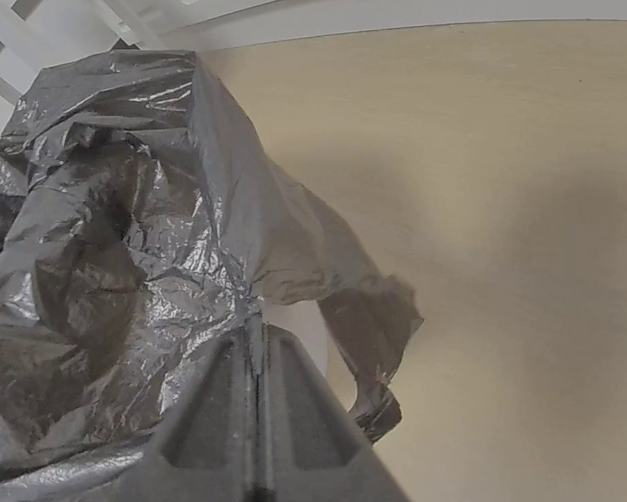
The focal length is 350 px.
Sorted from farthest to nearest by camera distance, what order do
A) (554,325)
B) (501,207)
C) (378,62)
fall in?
(378,62), (501,207), (554,325)

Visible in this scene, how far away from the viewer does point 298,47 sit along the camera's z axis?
494mm

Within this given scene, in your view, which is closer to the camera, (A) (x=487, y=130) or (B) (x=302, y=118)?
(A) (x=487, y=130)

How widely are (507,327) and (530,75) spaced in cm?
22.6

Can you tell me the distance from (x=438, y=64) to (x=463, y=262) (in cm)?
22.4

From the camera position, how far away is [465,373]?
234 millimetres

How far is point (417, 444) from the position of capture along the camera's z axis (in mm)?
229

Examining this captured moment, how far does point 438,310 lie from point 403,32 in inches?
13.25

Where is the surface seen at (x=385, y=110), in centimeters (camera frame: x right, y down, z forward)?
(8.1, -14.5, 35.7)

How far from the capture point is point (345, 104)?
1.289 feet

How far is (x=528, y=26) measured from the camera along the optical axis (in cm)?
29.6

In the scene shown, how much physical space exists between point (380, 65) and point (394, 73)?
28mm

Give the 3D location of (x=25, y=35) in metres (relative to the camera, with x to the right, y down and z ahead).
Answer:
(-0.288, -0.200, 0.231)

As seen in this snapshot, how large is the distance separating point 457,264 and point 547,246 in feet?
0.21

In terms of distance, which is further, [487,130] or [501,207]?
[487,130]

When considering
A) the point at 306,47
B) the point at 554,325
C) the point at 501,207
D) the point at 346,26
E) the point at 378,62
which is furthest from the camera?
the point at 306,47

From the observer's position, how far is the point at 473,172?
0.28 metres

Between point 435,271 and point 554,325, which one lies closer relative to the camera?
point 554,325

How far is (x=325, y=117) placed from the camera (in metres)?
0.40

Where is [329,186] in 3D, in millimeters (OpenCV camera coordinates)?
(17, -64, 356)

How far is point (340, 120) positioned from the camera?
0.38m

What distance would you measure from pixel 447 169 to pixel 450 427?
7.77 inches

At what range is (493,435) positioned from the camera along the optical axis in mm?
210
